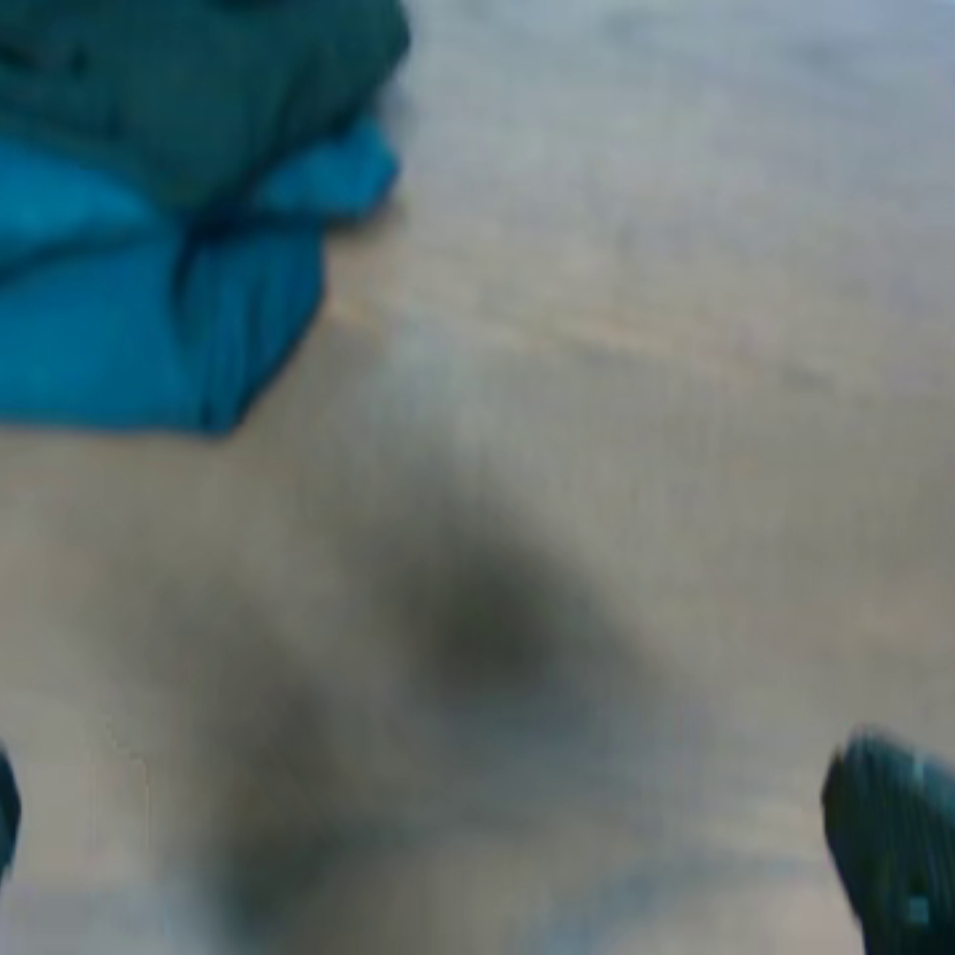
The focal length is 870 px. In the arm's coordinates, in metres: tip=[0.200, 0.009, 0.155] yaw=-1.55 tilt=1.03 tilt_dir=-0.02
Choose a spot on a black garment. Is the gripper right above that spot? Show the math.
Black garment: pixel (173, 91)
Going straight down, the gripper lands at: (370, 929)
Gap right in the image: about -0.073 m
Gap up in the image: about 0.216 m
Image right, in the arm's axes = (cos(yaw), sin(yaw)) = (cos(-1.55), sin(-1.55)) = (0.021, -1.000)
Image up, in the arm's axes = (-sin(yaw), cos(yaw)) = (1.000, 0.021)
Move = gap right * image right + gap up * image up = -0.073 * (0.021, -1.000) + 0.216 * (1.000, 0.021) = (0.214, 0.078) m
Goal = tip + move = (0.200, 0.009) + (0.214, 0.078) = (0.414, 0.087) m
Distance to move = sqrt(0.214^2 + 0.078^2) = 0.228 m
Lined up (within 0.02 m)? 0.228 >= 0.02, so no
